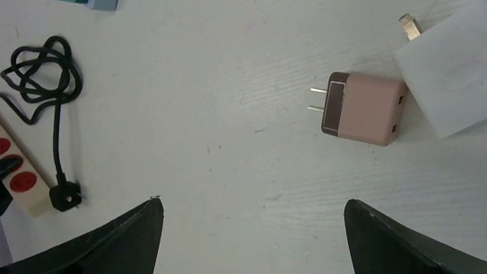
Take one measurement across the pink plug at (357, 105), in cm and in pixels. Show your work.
Physical size ≈ 4.7 cm
Endpoints: (325, 99), (400, 115)
Size in the image = √((400 - 325)² + (115 - 99)²) = 77 px
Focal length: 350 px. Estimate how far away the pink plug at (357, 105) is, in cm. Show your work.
Depth = focal length · physical size / size in the image = 350 · 4.7 / 77 = 21.4 cm
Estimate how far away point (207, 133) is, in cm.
33.7
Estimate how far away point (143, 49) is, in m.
0.365
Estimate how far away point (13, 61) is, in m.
0.526
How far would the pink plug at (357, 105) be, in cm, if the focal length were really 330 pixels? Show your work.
Depth = focal length · physical size / size in the image = 330 · 4.7 / 77 = 20.1 cm
